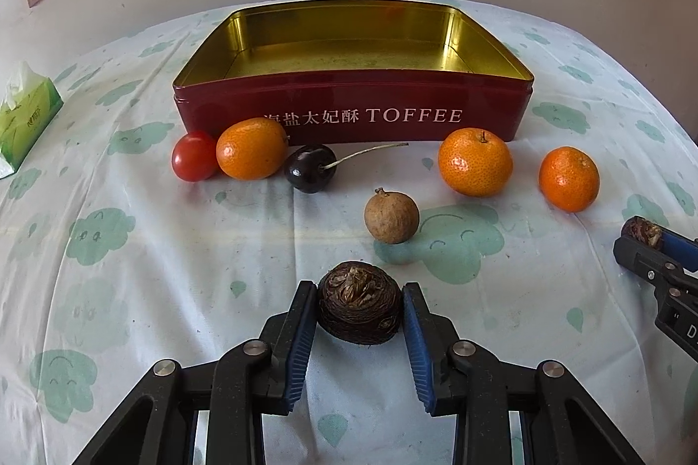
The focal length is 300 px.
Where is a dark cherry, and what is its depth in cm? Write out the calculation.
Pixel: (305, 172)
Edges: (292, 185), (330, 148)
Size in the image = sqrt((330 - 292)^2 + (185 - 148)^2) = 53 px
Physical size ≈ 2.7 cm
Distance from the camera = focal length * physical size / size in the image = 300 * 2.7 / 53 = 15.3 cm
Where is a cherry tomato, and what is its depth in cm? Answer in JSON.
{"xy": [195, 163], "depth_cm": 15.3}
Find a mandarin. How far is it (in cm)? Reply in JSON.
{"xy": [475, 163], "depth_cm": 14.5}
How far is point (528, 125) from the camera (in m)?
0.214
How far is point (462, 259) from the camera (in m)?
0.142
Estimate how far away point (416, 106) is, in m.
0.169
